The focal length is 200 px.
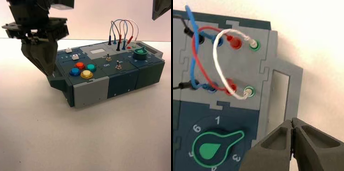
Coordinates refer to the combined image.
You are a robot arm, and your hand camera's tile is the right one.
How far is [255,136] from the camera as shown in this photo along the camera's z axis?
0.248 metres

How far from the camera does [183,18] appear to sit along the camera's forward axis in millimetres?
251

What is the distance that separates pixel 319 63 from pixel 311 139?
24.1 cm

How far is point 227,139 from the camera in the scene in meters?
0.234

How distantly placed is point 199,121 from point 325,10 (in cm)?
25.5

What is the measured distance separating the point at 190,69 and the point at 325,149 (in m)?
0.208

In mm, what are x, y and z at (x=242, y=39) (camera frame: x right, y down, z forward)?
(-18, -56, 245)

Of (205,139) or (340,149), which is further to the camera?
(205,139)

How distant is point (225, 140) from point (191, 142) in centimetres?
5.0

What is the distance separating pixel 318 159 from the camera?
76mm

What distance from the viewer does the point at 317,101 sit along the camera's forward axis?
0.320 metres

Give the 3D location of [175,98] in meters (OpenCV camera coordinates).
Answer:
(-0.103, 0.017, 0.257)

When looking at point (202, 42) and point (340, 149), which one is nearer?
point (340, 149)

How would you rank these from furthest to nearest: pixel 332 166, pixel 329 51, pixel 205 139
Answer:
1. pixel 329 51
2. pixel 205 139
3. pixel 332 166

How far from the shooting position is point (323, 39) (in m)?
0.315

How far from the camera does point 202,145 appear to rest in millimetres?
233

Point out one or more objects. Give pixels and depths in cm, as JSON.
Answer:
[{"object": "green knob", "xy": [213, 147], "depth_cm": 23.2}, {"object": "grey end handle", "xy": [279, 96], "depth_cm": 32.7}]

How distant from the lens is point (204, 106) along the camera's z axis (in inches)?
9.99
